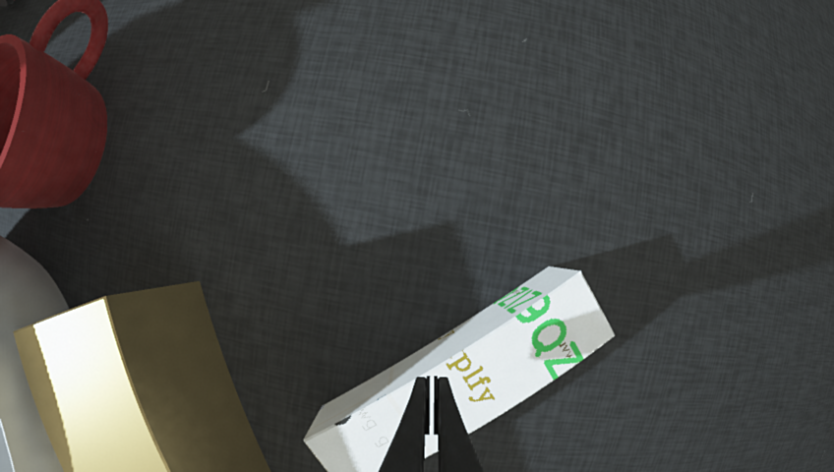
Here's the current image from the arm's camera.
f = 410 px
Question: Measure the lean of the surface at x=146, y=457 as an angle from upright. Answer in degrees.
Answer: 90

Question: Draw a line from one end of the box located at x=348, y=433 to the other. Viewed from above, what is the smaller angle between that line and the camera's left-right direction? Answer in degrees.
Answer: 32

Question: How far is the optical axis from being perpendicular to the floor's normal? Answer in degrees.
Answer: 88

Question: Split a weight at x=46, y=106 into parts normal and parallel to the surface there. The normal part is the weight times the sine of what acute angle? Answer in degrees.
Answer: 1

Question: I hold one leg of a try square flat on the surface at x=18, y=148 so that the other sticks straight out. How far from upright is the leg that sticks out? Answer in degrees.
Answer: 90

